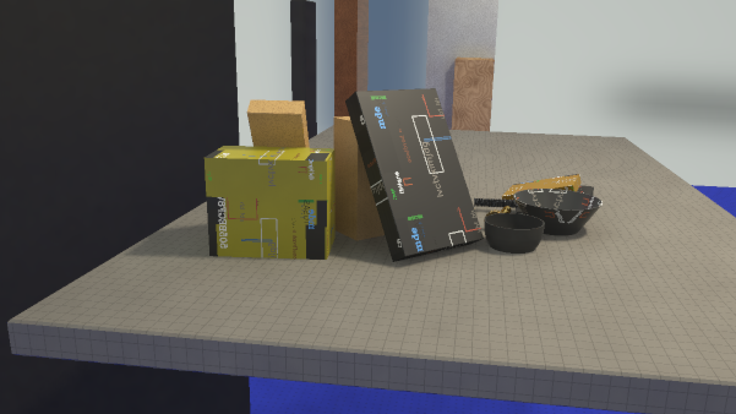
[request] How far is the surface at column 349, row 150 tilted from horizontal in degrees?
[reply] Around 90°.
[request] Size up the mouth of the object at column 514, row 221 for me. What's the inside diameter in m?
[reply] Around 0.06 m.
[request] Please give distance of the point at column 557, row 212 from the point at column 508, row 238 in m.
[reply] Around 0.08 m.
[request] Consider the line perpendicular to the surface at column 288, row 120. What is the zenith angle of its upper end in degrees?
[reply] Around 60°.
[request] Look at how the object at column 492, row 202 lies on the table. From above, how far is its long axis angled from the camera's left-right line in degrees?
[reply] Around 6°.
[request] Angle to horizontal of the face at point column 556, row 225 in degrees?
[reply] Around 57°.
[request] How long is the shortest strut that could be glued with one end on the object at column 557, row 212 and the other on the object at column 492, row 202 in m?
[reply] Around 0.02 m.
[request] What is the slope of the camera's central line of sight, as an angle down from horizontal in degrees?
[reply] Around 15°.
